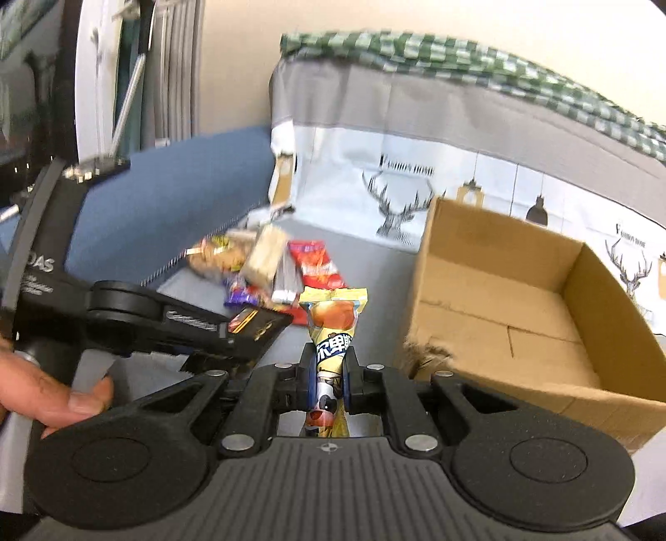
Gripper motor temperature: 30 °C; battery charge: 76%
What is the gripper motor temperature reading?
The gripper motor temperature is 30 °C.
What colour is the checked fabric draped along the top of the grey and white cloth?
Green and white.
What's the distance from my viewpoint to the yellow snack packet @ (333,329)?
13.9 centimeters
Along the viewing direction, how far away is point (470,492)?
4.0 centimeters
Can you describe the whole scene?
A black gripper is holding a small packaged snack over a grey surface, with a pile of other wrapped items behind it and an open cardboard box to the right. On the left, a hand is next to a second black and grey device. Behind them are a blue padded surface and a white cloth printed with deer heads and hanging lamps.
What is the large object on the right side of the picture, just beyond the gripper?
It is an open, empty cardboard box.
